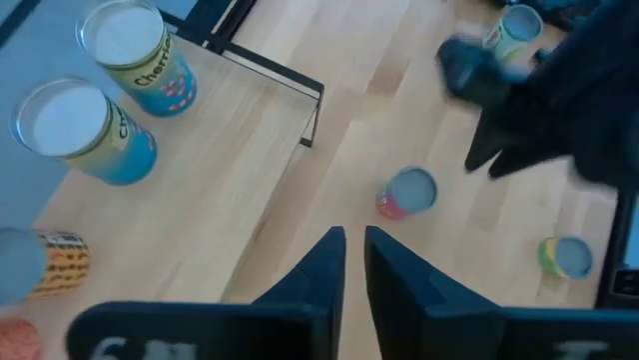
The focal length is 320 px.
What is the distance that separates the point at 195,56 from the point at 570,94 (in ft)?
1.18

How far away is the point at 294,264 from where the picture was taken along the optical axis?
0.47 m

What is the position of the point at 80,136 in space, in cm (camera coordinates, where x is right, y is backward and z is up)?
(-18.5, -24.4, 3.6)

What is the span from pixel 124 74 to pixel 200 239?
0.542 ft

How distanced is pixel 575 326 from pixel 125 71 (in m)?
0.32

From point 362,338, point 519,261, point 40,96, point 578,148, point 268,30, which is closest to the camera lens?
point 578,148

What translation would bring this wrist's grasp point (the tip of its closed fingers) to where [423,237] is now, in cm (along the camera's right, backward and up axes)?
(14.7, -39.1, -6.4)

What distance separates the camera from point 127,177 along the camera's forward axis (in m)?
0.32

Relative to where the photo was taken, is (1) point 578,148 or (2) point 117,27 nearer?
(1) point 578,148

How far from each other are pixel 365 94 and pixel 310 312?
54.3 centimetres

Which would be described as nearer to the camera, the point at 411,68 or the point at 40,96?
the point at 40,96

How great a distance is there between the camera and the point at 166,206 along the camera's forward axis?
33.1cm

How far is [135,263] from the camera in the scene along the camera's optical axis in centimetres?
31.6

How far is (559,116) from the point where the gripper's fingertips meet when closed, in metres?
0.18

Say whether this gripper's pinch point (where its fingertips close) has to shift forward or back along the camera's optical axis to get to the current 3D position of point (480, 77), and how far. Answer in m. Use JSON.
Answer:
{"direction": "forward", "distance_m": 0.085}

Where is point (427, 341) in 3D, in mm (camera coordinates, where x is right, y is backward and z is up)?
(18, -56, -28)

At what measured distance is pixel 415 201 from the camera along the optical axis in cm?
42.3

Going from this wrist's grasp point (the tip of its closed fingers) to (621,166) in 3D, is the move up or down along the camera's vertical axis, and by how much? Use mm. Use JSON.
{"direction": "up", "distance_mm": 28}

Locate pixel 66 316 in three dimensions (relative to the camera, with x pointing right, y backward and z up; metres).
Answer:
(-0.240, -0.299, -0.124)

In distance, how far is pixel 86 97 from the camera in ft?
0.83

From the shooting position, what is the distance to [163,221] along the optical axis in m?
0.33

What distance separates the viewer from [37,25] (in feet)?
4.72

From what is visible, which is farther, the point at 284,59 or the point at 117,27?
the point at 284,59

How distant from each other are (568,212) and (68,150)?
2.215ft

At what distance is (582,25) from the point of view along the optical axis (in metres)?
0.19

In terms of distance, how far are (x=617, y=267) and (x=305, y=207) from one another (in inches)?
19.84

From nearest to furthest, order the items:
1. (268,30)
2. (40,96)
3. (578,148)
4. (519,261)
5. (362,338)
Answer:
(578,148)
(40,96)
(362,338)
(519,261)
(268,30)
